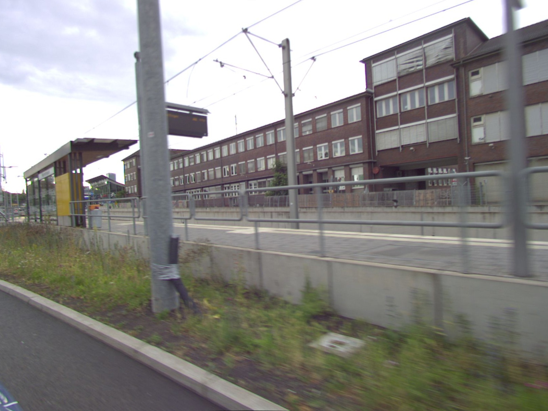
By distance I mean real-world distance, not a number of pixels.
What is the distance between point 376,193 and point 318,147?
13120 millimetres

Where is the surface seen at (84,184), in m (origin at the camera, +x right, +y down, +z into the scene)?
(-7.22, -0.79, 12.63)

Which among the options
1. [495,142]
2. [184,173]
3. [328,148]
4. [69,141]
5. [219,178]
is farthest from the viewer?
[184,173]

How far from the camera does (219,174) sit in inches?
2626

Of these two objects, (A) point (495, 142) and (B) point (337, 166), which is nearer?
(A) point (495, 142)

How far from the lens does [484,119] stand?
33.1 m

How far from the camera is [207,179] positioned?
7037 cm

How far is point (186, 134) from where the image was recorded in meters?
8.90

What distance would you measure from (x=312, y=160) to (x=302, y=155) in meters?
2.22

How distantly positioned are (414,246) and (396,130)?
125 feet

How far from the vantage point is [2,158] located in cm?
1666

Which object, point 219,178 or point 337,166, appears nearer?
point 337,166

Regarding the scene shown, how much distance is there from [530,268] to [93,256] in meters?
9.30

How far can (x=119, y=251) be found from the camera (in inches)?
283

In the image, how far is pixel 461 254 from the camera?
4.01 meters

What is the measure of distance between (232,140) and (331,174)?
2399 cm

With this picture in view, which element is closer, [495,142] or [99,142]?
[99,142]

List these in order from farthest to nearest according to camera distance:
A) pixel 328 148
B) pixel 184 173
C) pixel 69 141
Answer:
1. pixel 184 173
2. pixel 328 148
3. pixel 69 141

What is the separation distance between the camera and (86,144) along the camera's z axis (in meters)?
12.3

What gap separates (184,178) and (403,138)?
172 ft

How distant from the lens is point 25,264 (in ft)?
27.2

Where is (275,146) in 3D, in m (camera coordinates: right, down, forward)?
(0.17, -8.97, 53.72)

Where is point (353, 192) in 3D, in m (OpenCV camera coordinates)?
(9.93, -1.63, 43.74)
